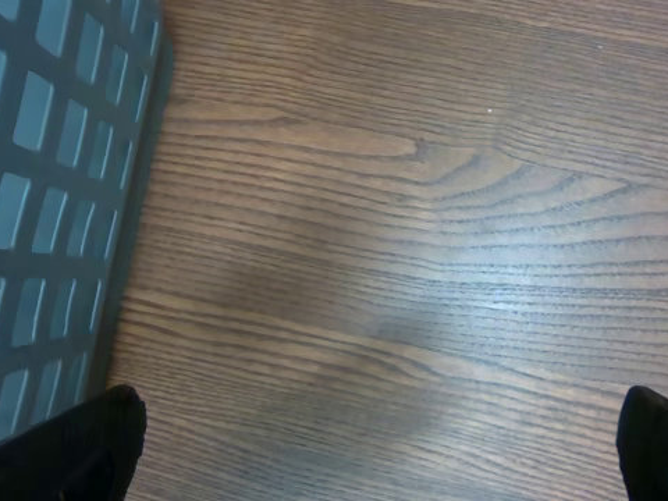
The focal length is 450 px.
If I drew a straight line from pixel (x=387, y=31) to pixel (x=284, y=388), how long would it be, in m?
The actual distance between pixel (x=387, y=31) and pixel (x=284, y=388) is close to 0.233 metres.
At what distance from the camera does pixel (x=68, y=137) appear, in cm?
Relative to the camera, pixel (x=68, y=137) sits at a depth of 19.3 centimetres.
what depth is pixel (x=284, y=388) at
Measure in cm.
Pixel (x=284, y=388) sits 27.2 centimetres from the camera.
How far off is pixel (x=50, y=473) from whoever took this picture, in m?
The z-distance from the camera to pixel (x=50, y=473) is 0.073 metres.
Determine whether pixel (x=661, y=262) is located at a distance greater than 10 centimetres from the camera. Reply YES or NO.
YES
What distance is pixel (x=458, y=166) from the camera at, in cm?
The camera sees pixel (x=458, y=166) at a depth of 27.4 centimetres.
